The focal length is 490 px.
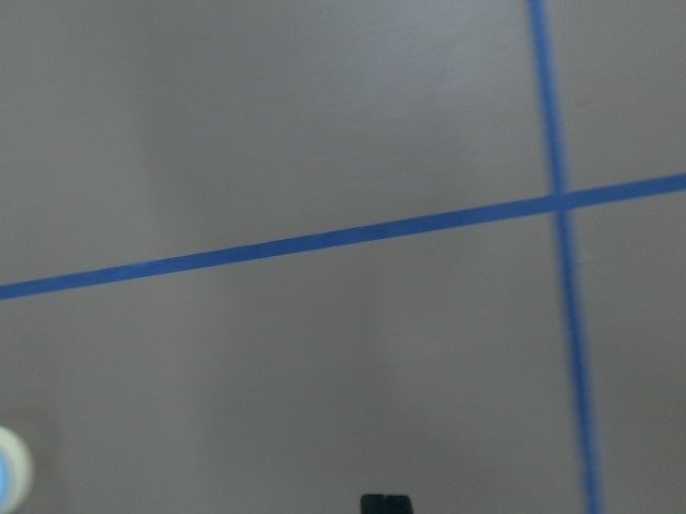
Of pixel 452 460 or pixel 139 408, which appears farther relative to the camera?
pixel 139 408

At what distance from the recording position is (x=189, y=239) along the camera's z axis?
329mm

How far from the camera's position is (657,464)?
30.0 centimetres

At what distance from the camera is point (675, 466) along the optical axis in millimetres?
299

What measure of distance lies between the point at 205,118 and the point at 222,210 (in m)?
0.062

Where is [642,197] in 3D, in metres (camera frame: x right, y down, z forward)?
(0.183, -0.035, 0.302)

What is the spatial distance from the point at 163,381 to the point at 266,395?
7.1cm

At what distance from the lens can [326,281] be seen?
12.58 inches

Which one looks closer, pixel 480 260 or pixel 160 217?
pixel 480 260

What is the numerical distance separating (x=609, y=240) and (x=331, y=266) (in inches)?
6.79

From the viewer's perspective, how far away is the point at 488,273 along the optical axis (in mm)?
309

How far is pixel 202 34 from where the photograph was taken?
328 mm

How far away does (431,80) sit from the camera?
313 mm

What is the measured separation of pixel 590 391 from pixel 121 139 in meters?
0.343

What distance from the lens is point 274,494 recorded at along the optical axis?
322mm

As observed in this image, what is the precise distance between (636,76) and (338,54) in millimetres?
185

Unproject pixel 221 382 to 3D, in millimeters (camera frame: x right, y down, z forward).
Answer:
(-80, 84, 326)

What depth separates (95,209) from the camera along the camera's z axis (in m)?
0.335

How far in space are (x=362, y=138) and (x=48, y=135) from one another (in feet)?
0.710

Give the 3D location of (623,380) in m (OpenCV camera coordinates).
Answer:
(0.171, 0.077, 0.302)

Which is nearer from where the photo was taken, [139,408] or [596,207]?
[596,207]
